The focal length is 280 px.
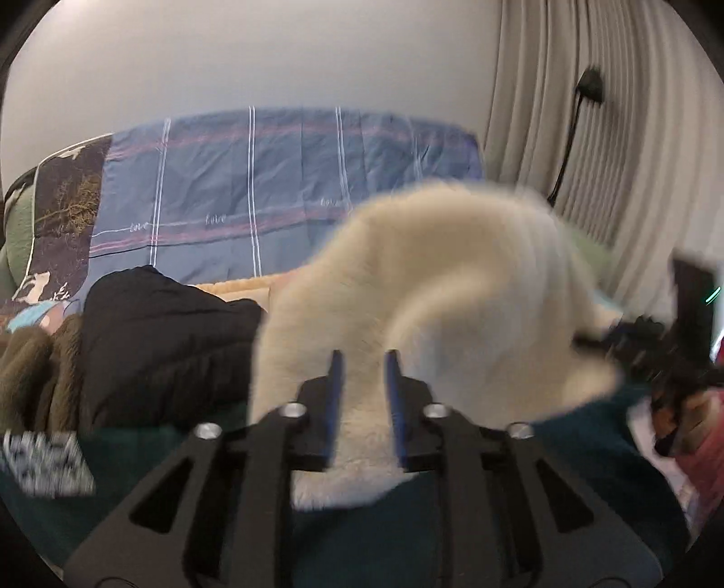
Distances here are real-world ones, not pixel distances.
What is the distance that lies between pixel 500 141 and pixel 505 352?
5.338 ft

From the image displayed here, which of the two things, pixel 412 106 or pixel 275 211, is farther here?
pixel 412 106

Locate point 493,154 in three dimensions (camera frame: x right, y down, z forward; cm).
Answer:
(76.4, -79.2, 136.7)

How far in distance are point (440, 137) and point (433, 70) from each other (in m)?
0.41

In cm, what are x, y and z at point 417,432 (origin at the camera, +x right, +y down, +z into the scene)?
(1.6, 4.0, 7.1)

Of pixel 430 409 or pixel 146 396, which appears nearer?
pixel 430 409

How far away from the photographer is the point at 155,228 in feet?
2.08

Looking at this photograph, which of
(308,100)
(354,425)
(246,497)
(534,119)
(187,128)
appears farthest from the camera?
(534,119)

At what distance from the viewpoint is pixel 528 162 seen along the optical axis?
1171mm

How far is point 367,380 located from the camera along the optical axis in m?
0.14

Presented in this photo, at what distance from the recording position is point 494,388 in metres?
0.14

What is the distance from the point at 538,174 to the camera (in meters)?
1.14

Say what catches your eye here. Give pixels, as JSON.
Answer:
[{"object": "fluffy cream fleece garment", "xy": [435, 289]}]

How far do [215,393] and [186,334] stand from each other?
0.06m

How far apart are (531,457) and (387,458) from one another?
90 mm

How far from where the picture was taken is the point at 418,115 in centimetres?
111.4

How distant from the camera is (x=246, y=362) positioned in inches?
9.22

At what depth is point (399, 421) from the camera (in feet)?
0.25
